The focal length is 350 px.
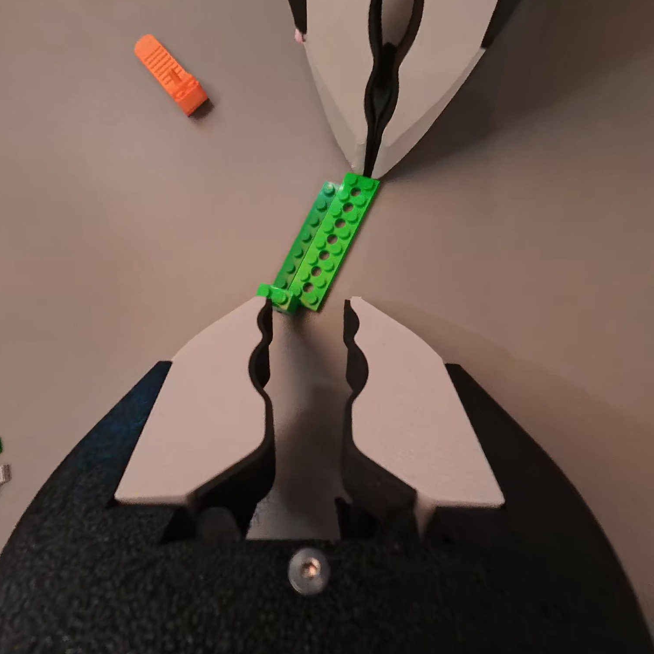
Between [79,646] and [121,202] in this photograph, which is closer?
[79,646]

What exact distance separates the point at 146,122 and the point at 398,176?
15.2 centimetres

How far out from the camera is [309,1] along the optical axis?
0.113m

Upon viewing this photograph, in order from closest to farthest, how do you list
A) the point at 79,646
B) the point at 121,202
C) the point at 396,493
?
the point at 79,646 < the point at 396,493 < the point at 121,202

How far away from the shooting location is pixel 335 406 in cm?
14.3

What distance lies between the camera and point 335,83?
128 mm

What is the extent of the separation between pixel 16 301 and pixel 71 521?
0.648ft

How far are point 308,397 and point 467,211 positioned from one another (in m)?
0.101

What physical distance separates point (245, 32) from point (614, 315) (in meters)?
0.228

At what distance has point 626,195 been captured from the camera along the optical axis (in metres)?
0.138

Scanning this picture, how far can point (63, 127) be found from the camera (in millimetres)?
212

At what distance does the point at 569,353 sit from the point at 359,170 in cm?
10.9

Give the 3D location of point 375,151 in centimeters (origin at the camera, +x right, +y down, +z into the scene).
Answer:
(1.9, -7.2, 14.5)

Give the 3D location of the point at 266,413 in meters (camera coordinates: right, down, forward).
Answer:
(-0.014, 0.020, 0.078)

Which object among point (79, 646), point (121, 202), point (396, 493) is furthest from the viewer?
point (121, 202)

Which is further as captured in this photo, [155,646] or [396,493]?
[396,493]

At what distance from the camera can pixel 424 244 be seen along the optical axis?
0.150 meters

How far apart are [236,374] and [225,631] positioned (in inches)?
2.08

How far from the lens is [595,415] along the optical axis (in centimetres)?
12.6

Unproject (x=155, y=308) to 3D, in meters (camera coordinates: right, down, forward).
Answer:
(-0.087, -0.009, 0.171)

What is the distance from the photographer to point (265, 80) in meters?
0.186

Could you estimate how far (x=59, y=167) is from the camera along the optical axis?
0.206 metres
